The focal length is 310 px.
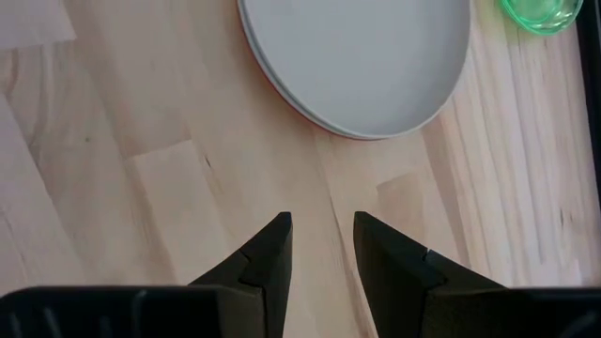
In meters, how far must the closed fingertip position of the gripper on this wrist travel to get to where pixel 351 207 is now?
0.164

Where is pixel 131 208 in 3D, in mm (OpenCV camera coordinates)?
(-112, 26, 203)

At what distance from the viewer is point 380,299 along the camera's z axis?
0.083 metres

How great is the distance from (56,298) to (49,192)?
0.198 m

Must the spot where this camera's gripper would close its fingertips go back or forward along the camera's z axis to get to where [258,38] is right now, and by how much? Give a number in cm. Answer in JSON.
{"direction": "forward", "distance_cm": 6.8}

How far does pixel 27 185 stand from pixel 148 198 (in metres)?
0.067

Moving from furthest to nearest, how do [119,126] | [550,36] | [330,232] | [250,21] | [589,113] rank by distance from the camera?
[589,113]
[550,36]
[330,232]
[119,126]
[250,21]

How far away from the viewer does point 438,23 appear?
26.5 cm

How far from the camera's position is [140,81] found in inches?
7.98

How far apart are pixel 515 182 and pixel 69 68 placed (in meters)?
0.436

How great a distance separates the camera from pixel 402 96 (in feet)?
0.841

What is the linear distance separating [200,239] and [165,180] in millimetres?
49

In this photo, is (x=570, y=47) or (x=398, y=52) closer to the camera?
(x=398, y=52)

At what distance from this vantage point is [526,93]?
0.354 m

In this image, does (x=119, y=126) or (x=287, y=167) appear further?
(x=287, y=167)

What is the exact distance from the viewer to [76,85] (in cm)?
19.0

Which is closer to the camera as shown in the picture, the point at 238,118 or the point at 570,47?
the point at 238,118

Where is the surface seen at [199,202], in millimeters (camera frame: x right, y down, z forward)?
(-72, 23, 220)

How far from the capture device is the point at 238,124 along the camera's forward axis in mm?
228

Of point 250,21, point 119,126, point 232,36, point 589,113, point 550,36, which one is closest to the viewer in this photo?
point 250,21

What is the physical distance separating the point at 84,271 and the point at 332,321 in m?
0.194

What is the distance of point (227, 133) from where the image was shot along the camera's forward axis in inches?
8.88

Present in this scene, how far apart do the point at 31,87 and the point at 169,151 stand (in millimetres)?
85

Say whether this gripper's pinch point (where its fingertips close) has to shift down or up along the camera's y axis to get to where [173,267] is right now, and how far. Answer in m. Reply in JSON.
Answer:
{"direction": "down", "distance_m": 0.050}

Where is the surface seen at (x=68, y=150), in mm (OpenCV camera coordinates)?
(-145, -12, 189)

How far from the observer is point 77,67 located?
0.621 ft

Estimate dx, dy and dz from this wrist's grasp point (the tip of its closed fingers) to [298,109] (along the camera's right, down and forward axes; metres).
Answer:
(-0.011, -0.059, 0.092)
